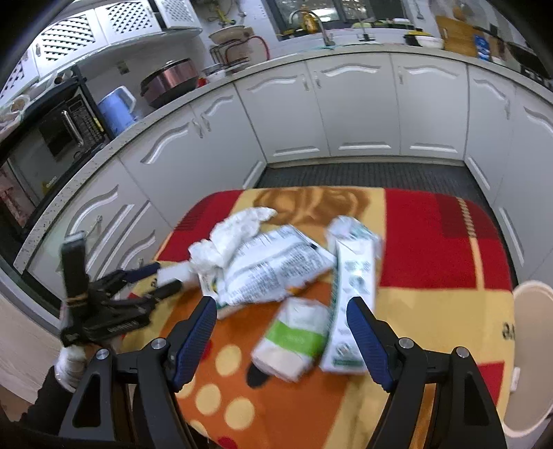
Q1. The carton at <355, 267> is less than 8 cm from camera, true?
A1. no

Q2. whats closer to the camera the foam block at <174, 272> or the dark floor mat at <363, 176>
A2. the foam block

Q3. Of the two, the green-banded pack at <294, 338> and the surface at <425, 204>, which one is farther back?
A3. the surface at <425, 204>

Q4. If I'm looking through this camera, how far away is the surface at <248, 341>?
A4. 21.4 cm

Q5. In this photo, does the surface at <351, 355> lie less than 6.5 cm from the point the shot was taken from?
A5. no

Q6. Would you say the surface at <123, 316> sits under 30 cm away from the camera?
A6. yes

